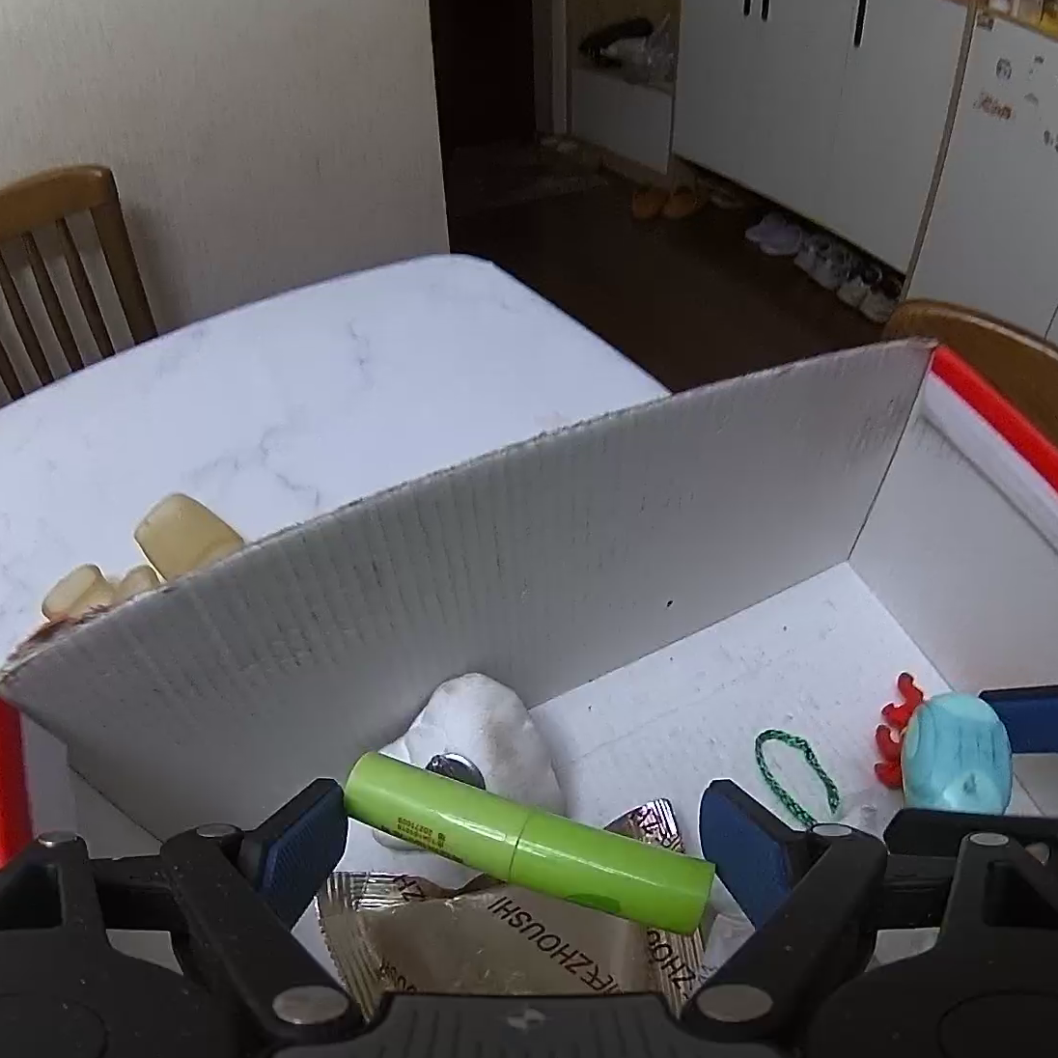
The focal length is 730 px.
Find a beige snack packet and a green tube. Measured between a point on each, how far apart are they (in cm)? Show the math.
Beige snack packet: pixel (493, 942), depth ≈ 16.4 cm
Green tube: pixel (532, 841), depth ≈ 13.6 cm
Gap in the image plane ≈ 3.7 cm
Depth gap = 16.4 − 13.6 = 2.8 cm
Distance = √(gap in the image plane² + depth gap²) = √(3.7² + 2.8²) = 4.6 cm
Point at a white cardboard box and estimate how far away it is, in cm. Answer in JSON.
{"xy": [532, 575], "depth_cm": 18.9}
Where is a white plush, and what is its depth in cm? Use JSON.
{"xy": [484, 730], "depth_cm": 19.4}
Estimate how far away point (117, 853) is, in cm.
15.4
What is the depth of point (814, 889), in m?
0.082
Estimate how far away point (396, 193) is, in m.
1.034
